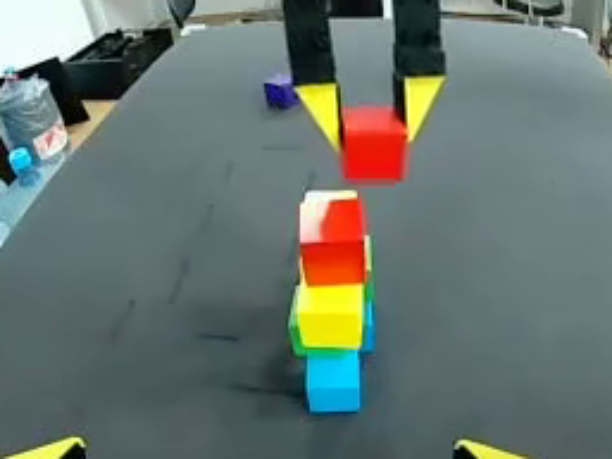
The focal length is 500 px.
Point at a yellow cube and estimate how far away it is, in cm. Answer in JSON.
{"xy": [329, 312], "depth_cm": 24.0}
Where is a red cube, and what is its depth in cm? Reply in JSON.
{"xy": [372, 129], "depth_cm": 23.5}
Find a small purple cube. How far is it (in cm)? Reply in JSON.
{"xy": [277, 89], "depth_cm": 54.3}
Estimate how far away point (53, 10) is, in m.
2.41
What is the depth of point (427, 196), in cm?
41.7
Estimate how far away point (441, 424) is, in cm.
27.4
